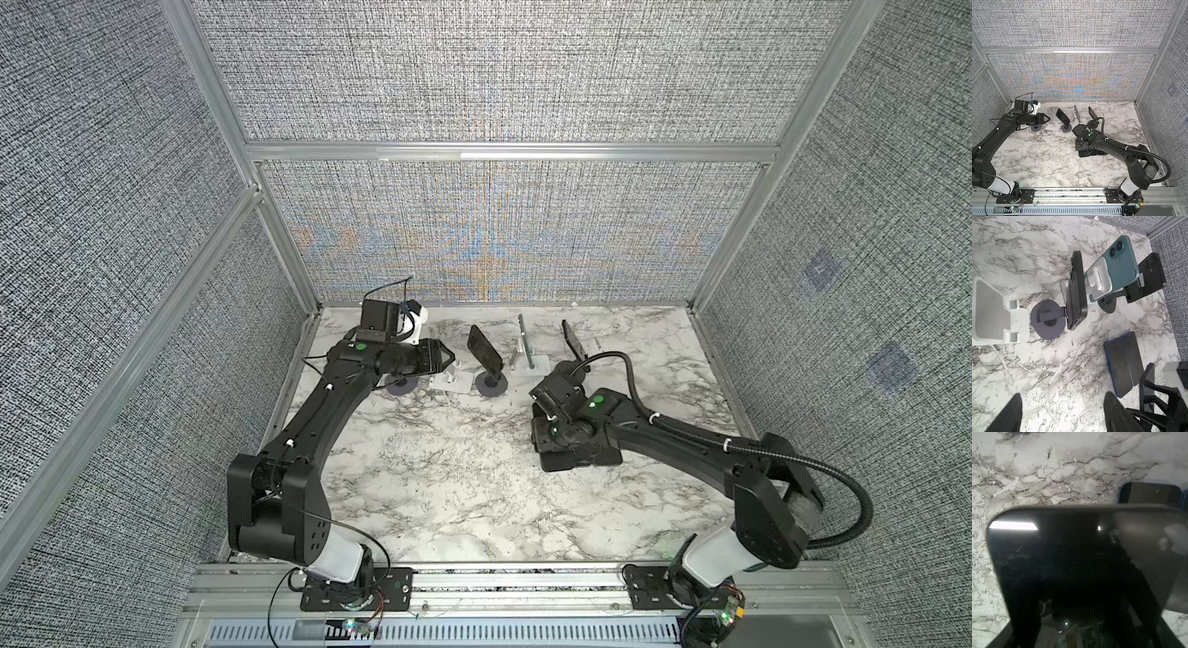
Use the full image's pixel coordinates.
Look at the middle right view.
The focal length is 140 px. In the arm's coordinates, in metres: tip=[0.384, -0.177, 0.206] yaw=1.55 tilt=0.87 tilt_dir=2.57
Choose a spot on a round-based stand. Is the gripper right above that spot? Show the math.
Round-based stand: pixel (1049, 319)
Going straight down, the gripper lands at: (1003, 373)
Gap right in the picture: about 0.072 m
Gap up in the picture: about 0.095 m
Picture right, in the arm's axes = (cos(yaw), sin(yaw)) = (cos(1.55), sin(1.55)) = (0.021, 1.000)
Picture up, in the arm's axes = (-sin(yaw), cos(yaw)) = (-1.000, 0.021)
Move = gap right * picture right + gap up * picture up = 0.072 * (0.021, 1.000) + 0.095 * (-1.000, 0.021) = (-0.093, 0.074) m
New position = tip + move = (0.384, -0.177) + (-0.093, 0.074) = (0.291, -0.103) m
Distance to move = sqrt((-0.093)^2 + 0.074^2) = 0.119 m
Lined up (within 0.02 m)? 0.119 >= 0.02, so no
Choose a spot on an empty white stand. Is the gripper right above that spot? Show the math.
Empty white stand: pixel (993, 311)
Going straight down, the gripper lands at: (1003, 373)
Gap right in the picture: about -0.035 m
Gap up in the picture: about 0.079 m
Picture right, in the arm's axes = (cos(yaw), sin(yaw)) = (cos(1.55), sin(1.55)) = (0.021, 1.000)
Picture up, in the arm's axes = (-sin(yaw), cos(yaw)) = (-1.000, 0.021)
Move = gap right * picture right + gap up * picture up = -0.035 * (0.021, 1.000) + 0.079 * (-1.000, 0.021) = (-0.080, -0.033) m
New position = tip + move = (0.384, -0.177) + (-0.080, -0.033) = (0.304, -0.210) m
Distance to move = sqrt((-0.080)^2 + (-0.033)^2) = 0.087 m
Lined up (within 0.02 m)? 0.087 >= 0.02, so no
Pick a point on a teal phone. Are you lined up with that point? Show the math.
Teal phone: pixel (1121, 261)
Going straight down, the gripper lands at: (1003, 373)
Gap right in the picture: about 0.140 m
Gap up in the picture: about 0.171 m
Picture right, in the arm's axes = (cos(yaw), sin(yaw)) = (cos(1.55), sin(1.55)) = (0.021, 1.000)
Picture up, in the arm's axes = (-sin(yaw), cos(yaw)) = (-1.000, 0.021)
Move = gap right * picture right + gap up * picture up = 0.140 * (0.021, 1.000) + 0.171 * (-1.000, 0.021) = (-0.168, 0.144) m
New position = tip + move = (0.384, -0.177) + (-0.168, 0.144) = (0.216, -0.033) m
Distance to move = sqrt((-0.168)^2 + 0.144^2) = 0.221 m
Lined up (within 0.02 m)? 0.221 >= 0.02, so no
